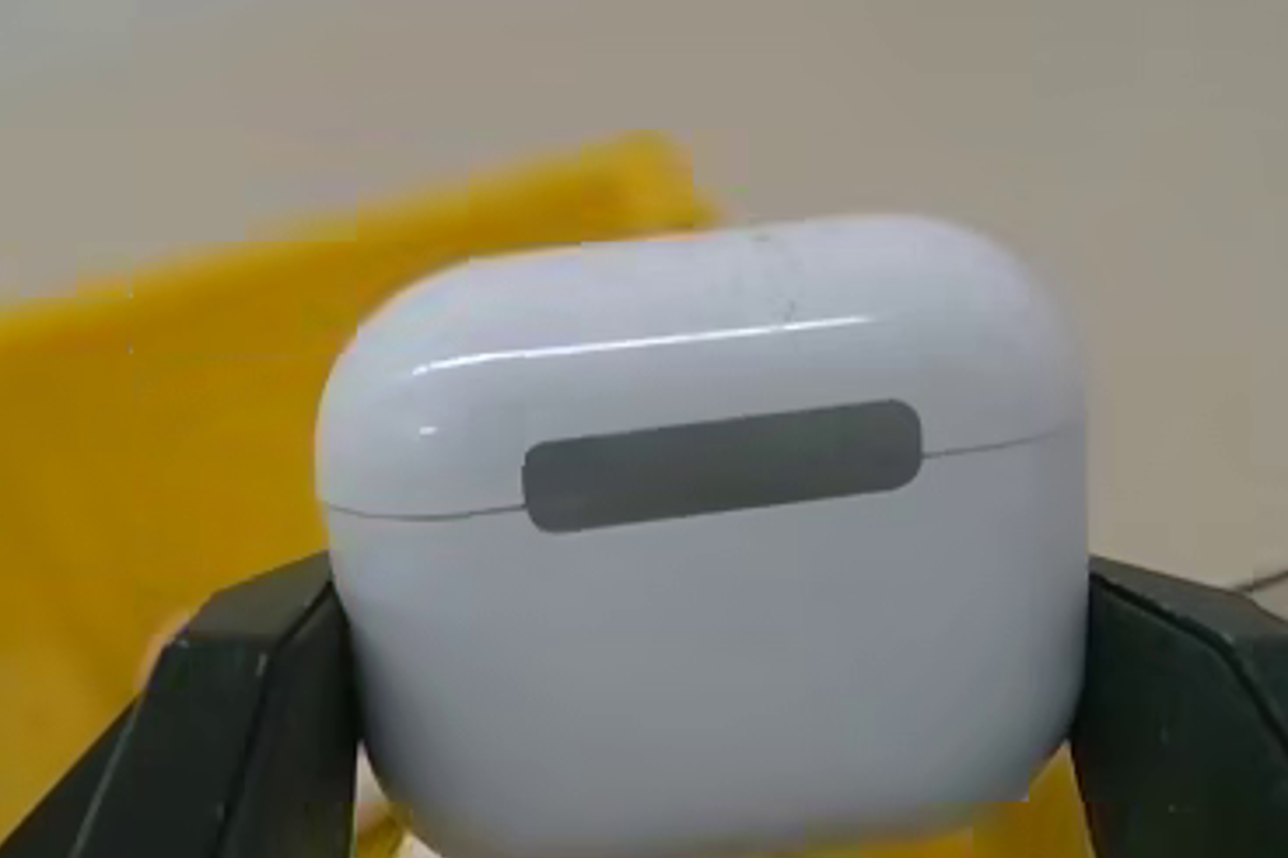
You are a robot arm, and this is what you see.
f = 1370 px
Operator: Tell me if the white case would slide into a 1 inch opening without touching the sides.
Robot: No
Operator: What's the distance to the bin from the camera position? Tell me briefly.
Robot: Looks like 7.8 inches.
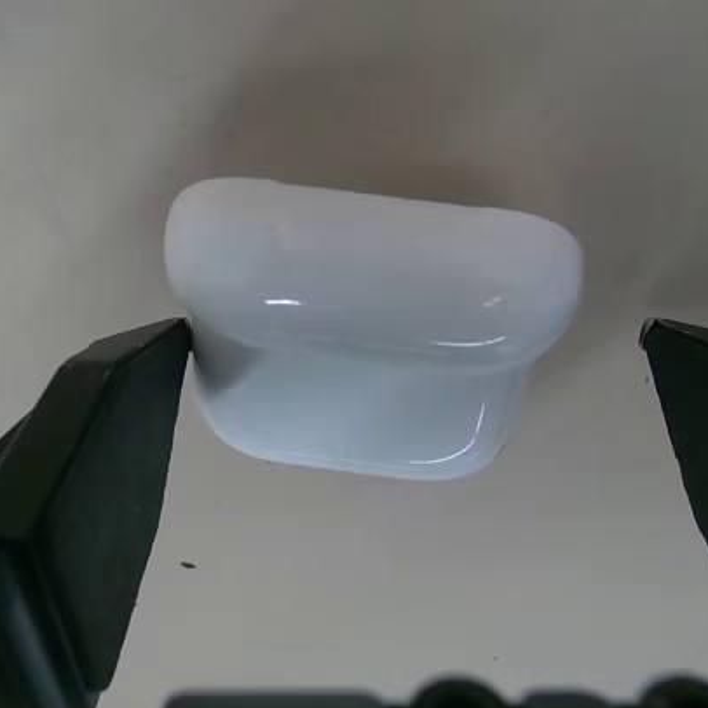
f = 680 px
Operator: What's the distance to the white case from the camera position? Tell me briefly.
Robot: Looks like 3.3 inches.
